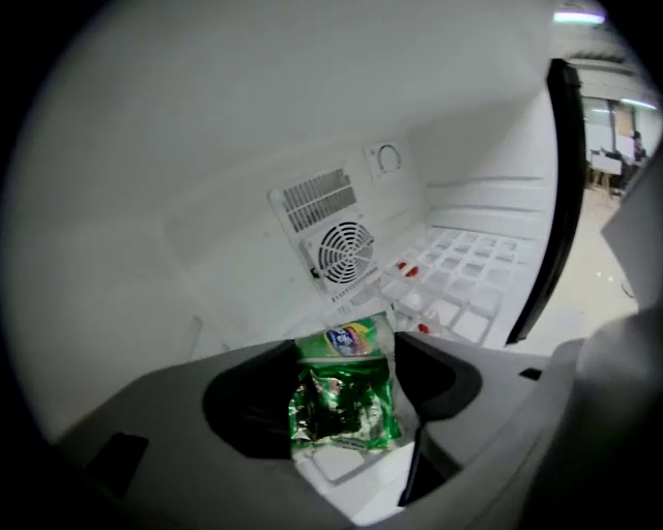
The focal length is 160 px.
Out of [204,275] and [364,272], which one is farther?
[364,272]

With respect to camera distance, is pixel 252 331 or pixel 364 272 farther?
pixel 364 272

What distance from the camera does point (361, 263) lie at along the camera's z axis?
20.4 centimetres

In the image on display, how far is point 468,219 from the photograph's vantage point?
0.19 meters

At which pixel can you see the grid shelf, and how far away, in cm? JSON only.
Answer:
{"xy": [465, 258], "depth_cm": 22.3}

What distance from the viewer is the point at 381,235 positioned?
0.702 feet

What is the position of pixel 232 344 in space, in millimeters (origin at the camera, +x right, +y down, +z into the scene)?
(-109, 83, 130)

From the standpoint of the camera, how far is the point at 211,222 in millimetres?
112

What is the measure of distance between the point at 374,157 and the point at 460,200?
0.456 ft

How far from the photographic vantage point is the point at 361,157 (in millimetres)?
170

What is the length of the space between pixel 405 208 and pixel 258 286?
0.23 metres

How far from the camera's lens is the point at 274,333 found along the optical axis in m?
0.16

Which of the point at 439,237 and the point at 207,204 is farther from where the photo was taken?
the point at 439,237

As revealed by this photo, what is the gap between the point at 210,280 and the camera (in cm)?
12.1

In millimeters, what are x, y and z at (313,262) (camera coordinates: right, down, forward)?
(-29, 0, 172)

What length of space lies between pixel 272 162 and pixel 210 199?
0.208ft

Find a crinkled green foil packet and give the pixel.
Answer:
(343, 406)

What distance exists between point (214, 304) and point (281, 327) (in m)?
0.08

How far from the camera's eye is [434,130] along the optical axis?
156mm
